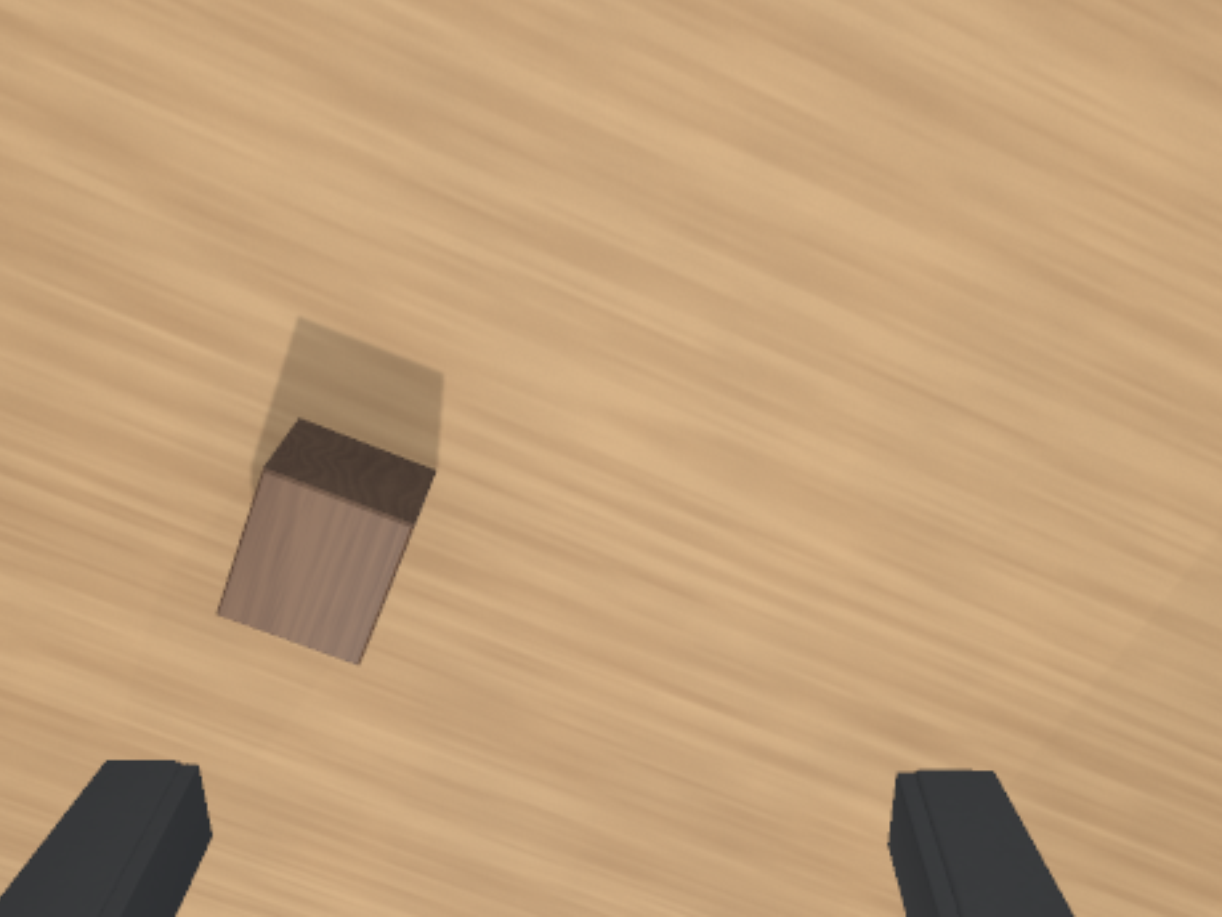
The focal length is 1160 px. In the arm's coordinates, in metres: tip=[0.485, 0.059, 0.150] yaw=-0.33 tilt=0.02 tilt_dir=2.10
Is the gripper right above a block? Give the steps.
Block: pixel (325, 540)
Spot straight below the gripper: (605, 338)
Offset right in the picture ≈ -0.061 m
Offset up in the picture ≈ -0.038 m
Picture right, in the arm's axes = (cos(yaw), sin(yaw)) = (cos(-0.33), sin(-0.33)) = (0.946, -0.324)
Picture up, in the arm's axes = (-sin(yaw), cos(yaw)) = (0.324, 0.946)
Move = offset right × picture right + offset up × picture up = -0.061 × (0.946, -0.324) + (-0.038) × (0.324, 0.946) = (-0.070, -0.016) m
Goal = tip + move = (0.485, 0.059) + (-0.070, -0.016) = (0.415, 0.043) m
Length of the move = √((-0.070)² + (-0.016)²) = 0.072 m
Lined up (within 0.02 m)? 0.072 ≥ 0.02, so no
